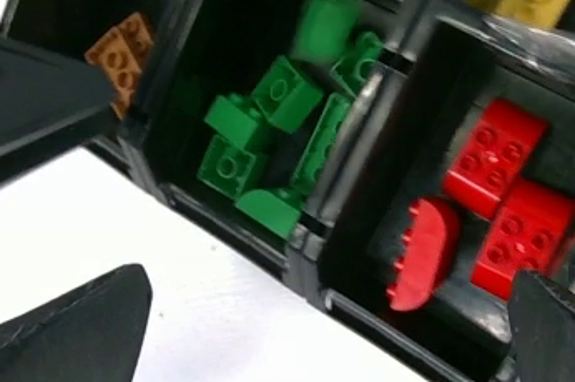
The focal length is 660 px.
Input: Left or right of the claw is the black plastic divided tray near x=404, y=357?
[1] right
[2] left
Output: [1] right
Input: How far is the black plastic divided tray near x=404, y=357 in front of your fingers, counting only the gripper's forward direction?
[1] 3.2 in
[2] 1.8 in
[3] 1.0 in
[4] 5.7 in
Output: [1] 3.2 in
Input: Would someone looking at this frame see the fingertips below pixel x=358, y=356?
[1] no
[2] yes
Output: [1] no
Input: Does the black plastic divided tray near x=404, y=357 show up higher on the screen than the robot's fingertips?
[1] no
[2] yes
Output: [1] no
